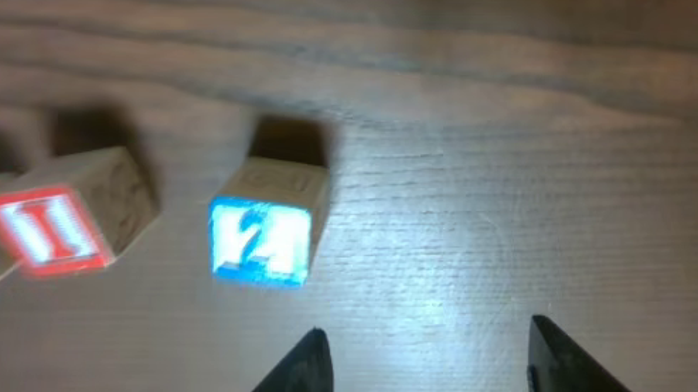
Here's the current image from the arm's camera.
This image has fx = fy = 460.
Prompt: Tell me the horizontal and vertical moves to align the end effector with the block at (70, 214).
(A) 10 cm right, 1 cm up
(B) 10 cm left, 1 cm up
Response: (B) 10 cm left, 1 cm up

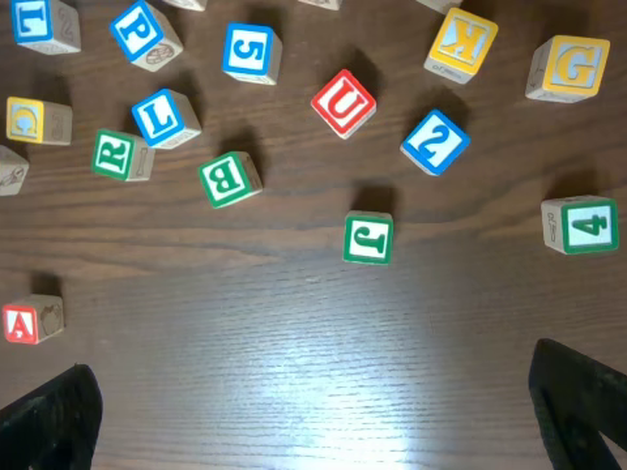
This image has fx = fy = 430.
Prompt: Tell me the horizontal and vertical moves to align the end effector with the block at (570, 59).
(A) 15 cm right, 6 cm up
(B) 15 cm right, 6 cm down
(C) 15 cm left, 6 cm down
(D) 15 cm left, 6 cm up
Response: (A) 15 cm right, 6 cm up

